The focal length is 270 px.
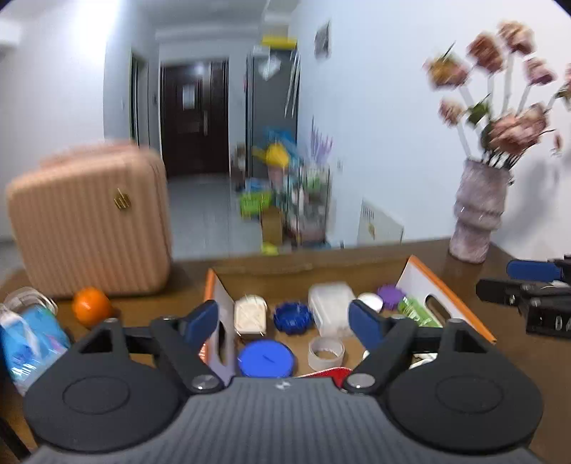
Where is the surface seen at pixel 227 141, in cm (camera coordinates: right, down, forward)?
(-99.2, -168.2, 435.9)

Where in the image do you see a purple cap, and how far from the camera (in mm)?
(391, 296), 407 mm

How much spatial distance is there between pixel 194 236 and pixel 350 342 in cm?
231.0

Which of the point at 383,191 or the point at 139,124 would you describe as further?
the point at 139,124

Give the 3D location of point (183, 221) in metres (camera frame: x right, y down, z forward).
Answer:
(-1.101, -0.183, 2.778)

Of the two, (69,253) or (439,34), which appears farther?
(439,34)

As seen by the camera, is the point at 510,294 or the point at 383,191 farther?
the point at 383,191

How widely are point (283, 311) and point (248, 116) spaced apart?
277.7cm

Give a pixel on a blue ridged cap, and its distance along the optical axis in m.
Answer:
[293,318], 0.363 m

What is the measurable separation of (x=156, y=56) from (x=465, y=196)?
4.764 m

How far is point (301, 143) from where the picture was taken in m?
2.707

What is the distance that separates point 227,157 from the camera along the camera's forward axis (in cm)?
448.7

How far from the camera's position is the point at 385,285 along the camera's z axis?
43.6cm

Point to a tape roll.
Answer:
(326,352)

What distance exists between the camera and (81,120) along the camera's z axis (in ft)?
6.012

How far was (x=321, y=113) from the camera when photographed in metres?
2.066

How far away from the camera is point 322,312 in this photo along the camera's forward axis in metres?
0.350

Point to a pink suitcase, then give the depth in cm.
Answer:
(89, 221), 32.7 cm

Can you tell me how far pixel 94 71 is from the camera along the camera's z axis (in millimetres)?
1662

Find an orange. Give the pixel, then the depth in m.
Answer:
(91,305), 0.312 m

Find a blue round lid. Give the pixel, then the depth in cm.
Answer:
(266,359), 29.6 cm

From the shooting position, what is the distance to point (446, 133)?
2.726ft

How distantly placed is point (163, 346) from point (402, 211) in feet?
4.169
